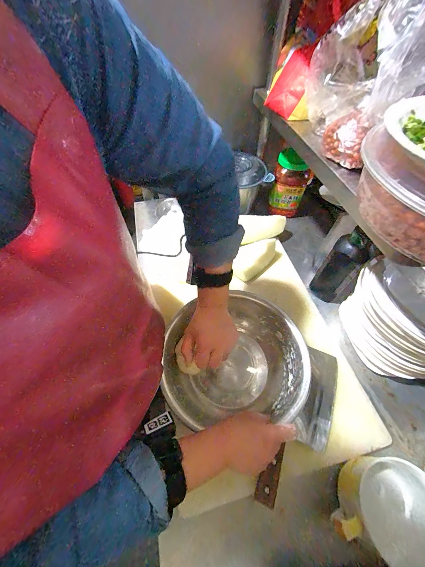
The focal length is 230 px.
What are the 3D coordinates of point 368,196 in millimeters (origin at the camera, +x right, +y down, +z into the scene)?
(209, -116, 308)

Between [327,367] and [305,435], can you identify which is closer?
[305,435]

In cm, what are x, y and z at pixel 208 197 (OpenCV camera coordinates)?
(-0.5, -11.5, 30.7)

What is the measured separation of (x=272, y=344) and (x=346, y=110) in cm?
48.6

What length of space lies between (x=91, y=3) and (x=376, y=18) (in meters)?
0.433

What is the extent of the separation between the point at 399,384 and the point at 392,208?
425 mm

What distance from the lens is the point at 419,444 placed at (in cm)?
44.3

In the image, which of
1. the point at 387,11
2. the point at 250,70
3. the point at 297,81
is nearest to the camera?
the point at 387,11

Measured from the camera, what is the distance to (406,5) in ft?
0.950

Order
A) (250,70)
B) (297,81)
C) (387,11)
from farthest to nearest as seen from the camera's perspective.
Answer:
(250,70) > (297,81) > (387,11)

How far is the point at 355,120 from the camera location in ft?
1.234

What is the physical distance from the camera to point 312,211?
0.715 metres

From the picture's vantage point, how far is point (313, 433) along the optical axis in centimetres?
42.7

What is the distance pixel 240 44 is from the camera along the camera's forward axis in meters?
0.605

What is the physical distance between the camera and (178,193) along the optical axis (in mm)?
296

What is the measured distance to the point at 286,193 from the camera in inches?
27.65

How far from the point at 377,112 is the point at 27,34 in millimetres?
439

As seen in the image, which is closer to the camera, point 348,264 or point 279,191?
point 348,264

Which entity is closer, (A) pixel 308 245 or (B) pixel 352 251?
(B) pixel 352 251

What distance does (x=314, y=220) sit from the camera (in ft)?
2.397

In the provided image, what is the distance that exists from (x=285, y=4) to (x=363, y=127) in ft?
1.176

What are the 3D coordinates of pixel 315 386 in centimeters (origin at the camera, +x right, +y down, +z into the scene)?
(21.6, 21.4, 48.1)

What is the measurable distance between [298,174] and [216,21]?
1.464 feet
